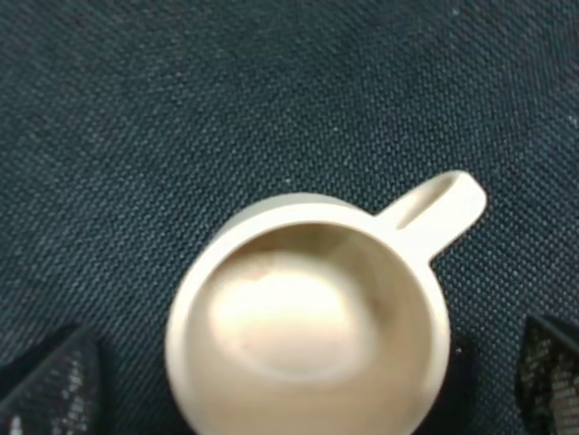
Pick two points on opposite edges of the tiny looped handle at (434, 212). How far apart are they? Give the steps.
Real span ≈ 1.8 cm
Endpoints: (403, 238), (475, 180)
Span in the image = √((475 - 403)² + (238 - 180)²) = 92 px
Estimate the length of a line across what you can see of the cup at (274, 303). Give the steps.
Real span ≈ 5.1 cm
Endpoints: (173, 303), (444, 303)
Span in the image = 444 - 173 = 271 px
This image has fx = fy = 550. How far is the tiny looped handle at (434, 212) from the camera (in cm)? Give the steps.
Depth = focal length · real span / span in the image = 550 · 1.8 / 92 = 10.8 cm
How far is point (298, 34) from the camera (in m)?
0.136
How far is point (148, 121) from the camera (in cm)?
13.8
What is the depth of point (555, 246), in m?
0.142
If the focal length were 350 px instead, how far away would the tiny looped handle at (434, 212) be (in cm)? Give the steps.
Depth = focal length · real span / span in the image = 350 · 1.8 / 92 = 6.8 cm
